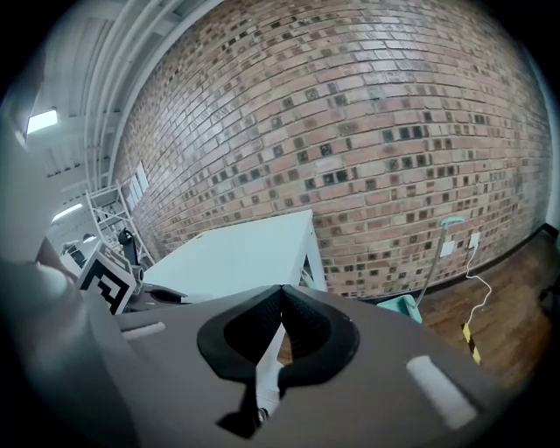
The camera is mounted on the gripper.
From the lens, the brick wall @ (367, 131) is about 394 millimeters away.
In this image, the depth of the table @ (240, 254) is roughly 392 millimeters.
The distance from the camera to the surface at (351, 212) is 540 millimeters.
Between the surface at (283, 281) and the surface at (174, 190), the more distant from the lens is the surface at (174, 190).
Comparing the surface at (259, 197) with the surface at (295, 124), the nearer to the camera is the surface at (295, 124).
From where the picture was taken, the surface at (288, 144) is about 509 millimeters away.
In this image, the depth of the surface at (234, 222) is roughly 773 millimeters.
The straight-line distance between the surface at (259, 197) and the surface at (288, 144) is 283 millimeters.
